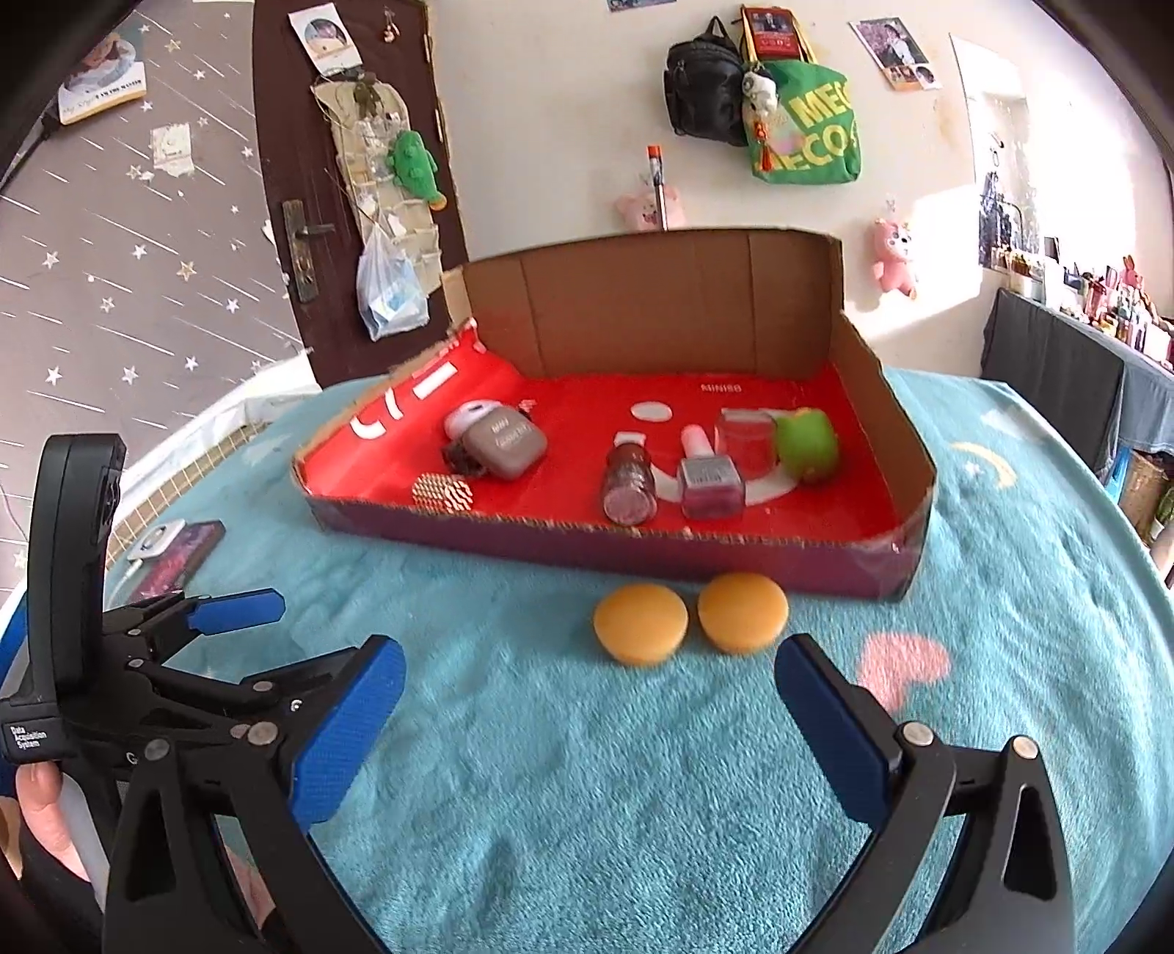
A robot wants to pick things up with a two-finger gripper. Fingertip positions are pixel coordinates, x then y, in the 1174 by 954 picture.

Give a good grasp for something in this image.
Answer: [[677, 521], [748, 496]]

